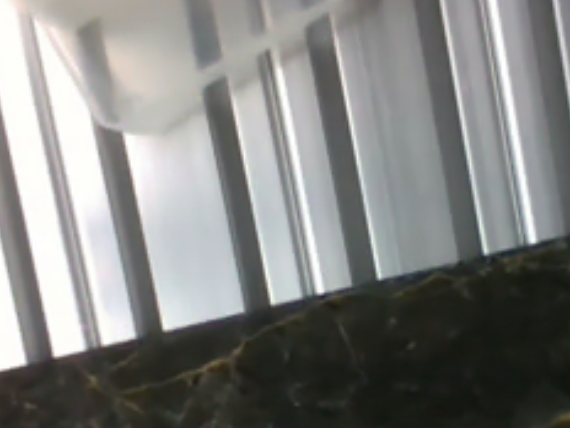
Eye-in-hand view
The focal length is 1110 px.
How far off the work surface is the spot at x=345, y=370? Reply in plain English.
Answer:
Its height is 0.0 cm.
